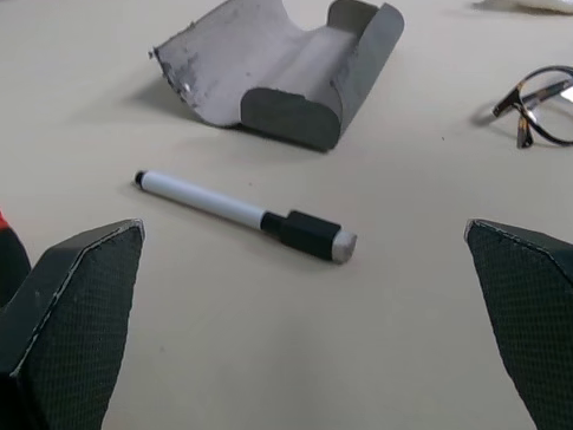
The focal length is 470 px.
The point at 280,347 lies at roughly 0.161 m from the camera.
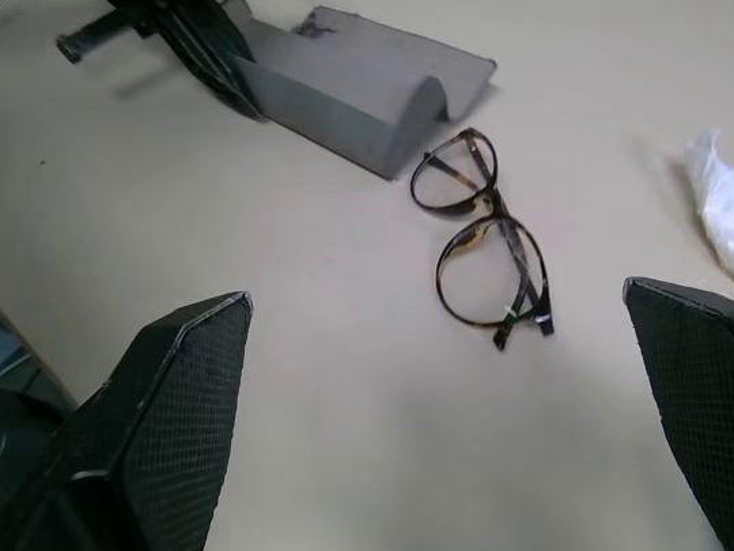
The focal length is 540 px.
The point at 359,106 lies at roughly 0.287 m from the camera.
